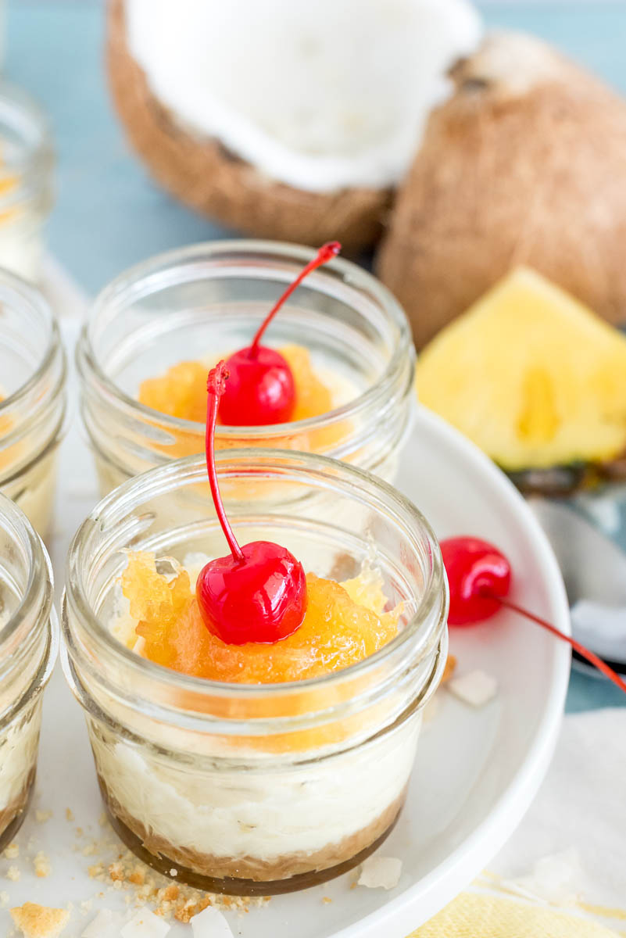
Give me the range from the camera to the crushed pineapple chunk at column 287, row 660. Measure in cm. Just the number.
Answer: 32.0
Any idea how far the glass mason jar at column 254, row 738 is from the crushed pineapple chunk at column 287, row 660? Measure in cm. Just the number.
Answer: 1.9
I need the actual distance from the creamy cheesecake filling at column 259, row 801 to the maraschino cherry at column 249, row 569, not the on-screen one. Measure in cm. Just the number.
Answer: 4.2
What distance is the coconut flake at column 551, row 880 from the camera at? Measure in cm. Just the number.
Answer: 36.8
How far off is the jar rim at column 264, row 460 from the coconut flake at column 551, row 880? Measure in cm. Just the number.
Answer: 10.8
